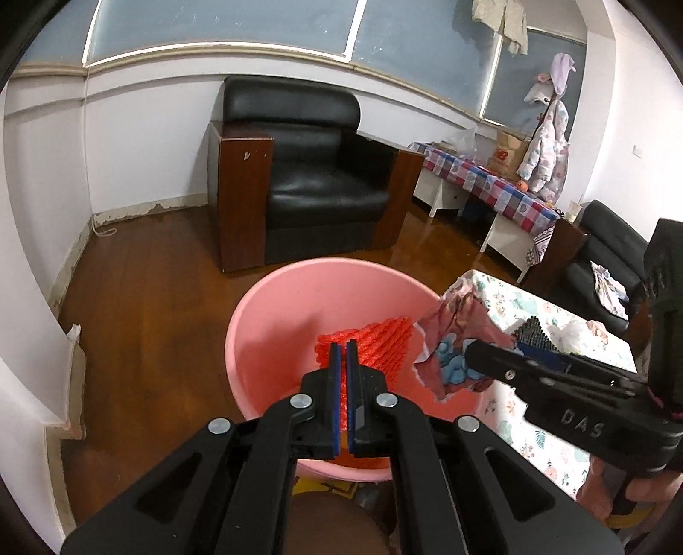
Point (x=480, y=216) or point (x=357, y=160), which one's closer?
point (x=357, y=160)

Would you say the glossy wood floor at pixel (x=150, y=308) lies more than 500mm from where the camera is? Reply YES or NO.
YES

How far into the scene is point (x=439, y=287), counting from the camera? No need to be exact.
~1232mm

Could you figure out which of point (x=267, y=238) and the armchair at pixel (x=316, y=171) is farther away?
the armchair at pixel (x=316, y=171)

